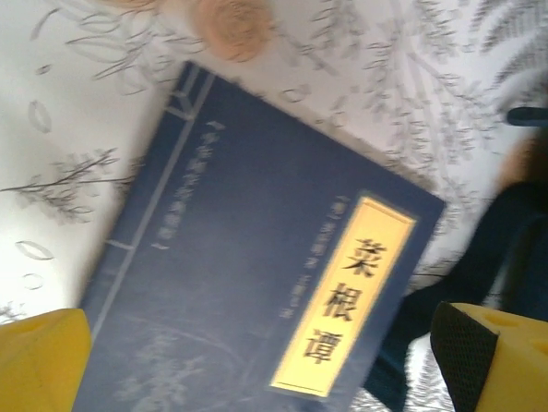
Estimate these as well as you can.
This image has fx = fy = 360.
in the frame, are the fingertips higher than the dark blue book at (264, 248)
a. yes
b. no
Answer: b.
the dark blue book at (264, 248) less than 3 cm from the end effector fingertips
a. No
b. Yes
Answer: a.
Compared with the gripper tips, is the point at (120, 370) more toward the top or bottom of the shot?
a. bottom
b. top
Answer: a.
